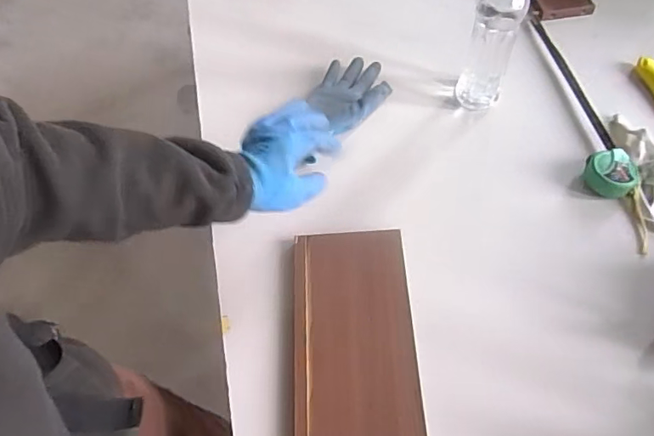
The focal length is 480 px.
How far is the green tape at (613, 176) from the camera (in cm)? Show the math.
Edges: (581, 175), (639, 175)
Real size ≈ 8.2 cm
Size in the image = 639 - 581 = 58 px
Depth = focal length × real size / size in the image = 480 × 8.2 / 58 = 67.9 cm
